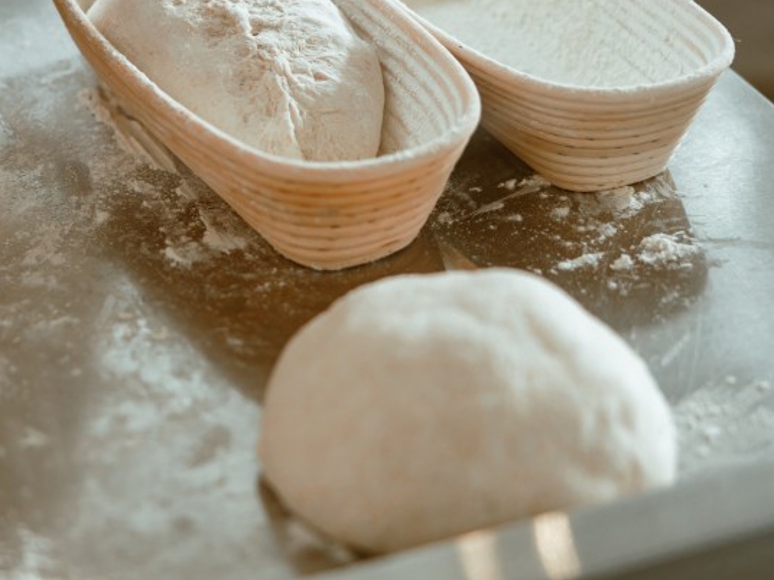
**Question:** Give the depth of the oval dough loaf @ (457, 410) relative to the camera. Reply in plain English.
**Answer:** 91.0 centimeters, roughly.

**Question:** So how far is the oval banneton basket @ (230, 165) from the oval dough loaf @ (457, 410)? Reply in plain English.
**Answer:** I get 20.7 centimeters.

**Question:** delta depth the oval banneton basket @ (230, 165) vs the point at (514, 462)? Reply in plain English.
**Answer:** 13.7 centimeters, approximately.

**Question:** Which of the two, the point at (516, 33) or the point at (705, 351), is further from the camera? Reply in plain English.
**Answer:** The point at (516, 33) is deeper.

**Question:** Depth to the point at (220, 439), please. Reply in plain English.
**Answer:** Estimated at 98.5 centimeters.

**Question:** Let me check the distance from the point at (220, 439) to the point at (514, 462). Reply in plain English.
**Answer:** It comes to 15.6 centimeters.

